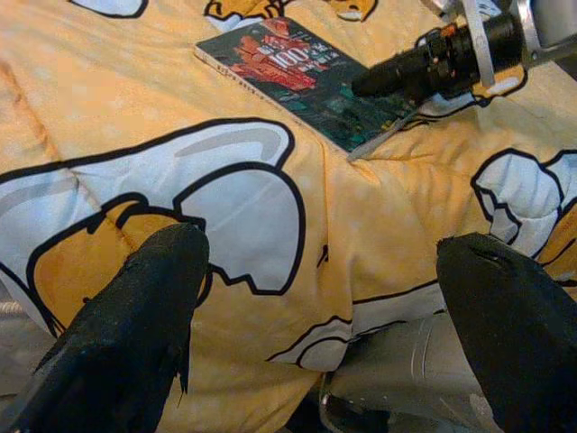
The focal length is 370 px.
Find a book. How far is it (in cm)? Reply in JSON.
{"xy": [273, 56], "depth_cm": 37.1}
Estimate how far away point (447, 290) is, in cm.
9.7
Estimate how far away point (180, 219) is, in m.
0.261
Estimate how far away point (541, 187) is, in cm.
36.9
